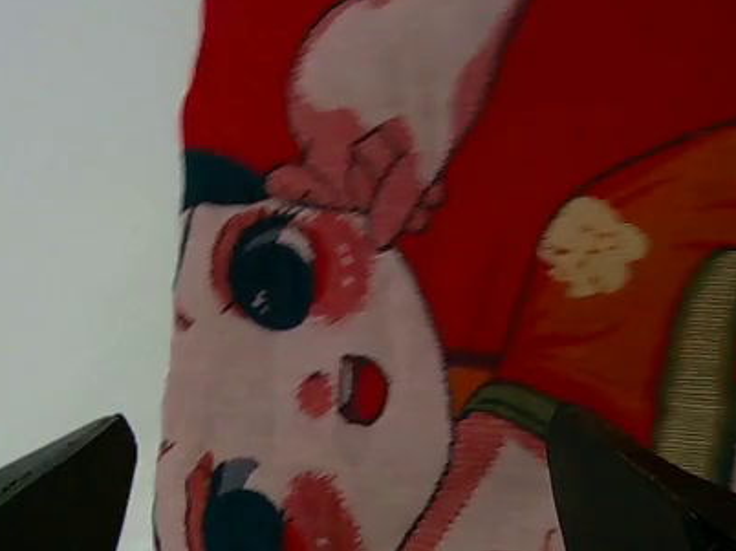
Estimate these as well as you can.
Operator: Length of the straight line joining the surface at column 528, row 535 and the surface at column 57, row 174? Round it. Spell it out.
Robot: twenty-eight centimetres
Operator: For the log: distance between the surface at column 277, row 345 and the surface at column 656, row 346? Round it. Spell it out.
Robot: fourteen centimetres
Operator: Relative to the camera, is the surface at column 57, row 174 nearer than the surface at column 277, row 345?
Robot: no
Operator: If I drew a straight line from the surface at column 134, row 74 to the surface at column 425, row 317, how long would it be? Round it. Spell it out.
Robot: nineteen centimetres
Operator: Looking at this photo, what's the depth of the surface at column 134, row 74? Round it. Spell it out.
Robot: thirty-six centimetres
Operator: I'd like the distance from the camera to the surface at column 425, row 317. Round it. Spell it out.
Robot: twenty-eight centimetres
